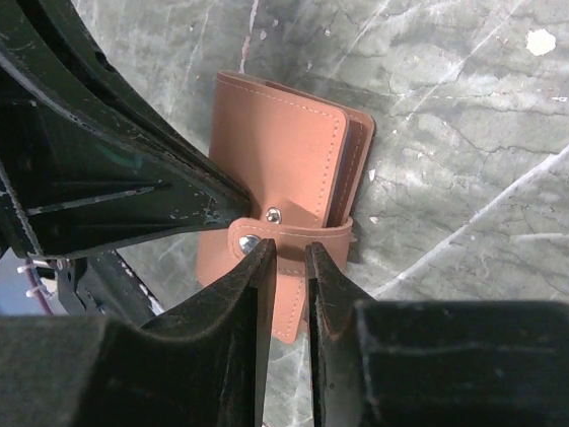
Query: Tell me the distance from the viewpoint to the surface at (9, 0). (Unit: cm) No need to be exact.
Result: 12
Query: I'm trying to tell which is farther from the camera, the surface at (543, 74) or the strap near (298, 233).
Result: strap near (298, 233)
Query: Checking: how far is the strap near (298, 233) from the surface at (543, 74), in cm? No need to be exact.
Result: 9
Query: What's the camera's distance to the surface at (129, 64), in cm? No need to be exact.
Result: 26
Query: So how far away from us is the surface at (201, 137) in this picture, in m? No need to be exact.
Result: 0.22
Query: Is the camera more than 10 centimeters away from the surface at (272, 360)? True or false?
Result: true
